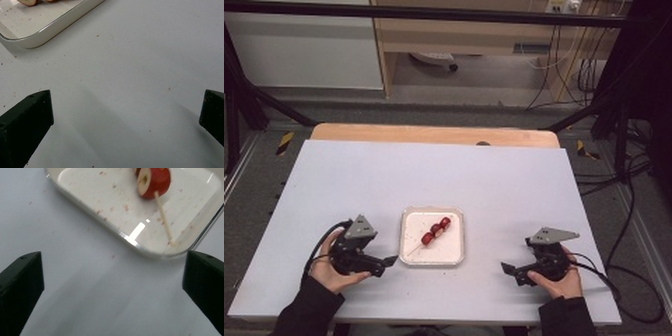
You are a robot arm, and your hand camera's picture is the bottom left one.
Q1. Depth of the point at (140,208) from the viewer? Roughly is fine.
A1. 7in

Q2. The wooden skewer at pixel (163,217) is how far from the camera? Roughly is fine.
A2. 7in

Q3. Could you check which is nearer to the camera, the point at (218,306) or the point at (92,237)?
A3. the point at (218,306)

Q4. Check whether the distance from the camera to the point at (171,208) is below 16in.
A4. yes

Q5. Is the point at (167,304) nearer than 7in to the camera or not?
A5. yes

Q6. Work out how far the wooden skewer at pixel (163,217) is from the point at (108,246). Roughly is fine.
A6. 2in

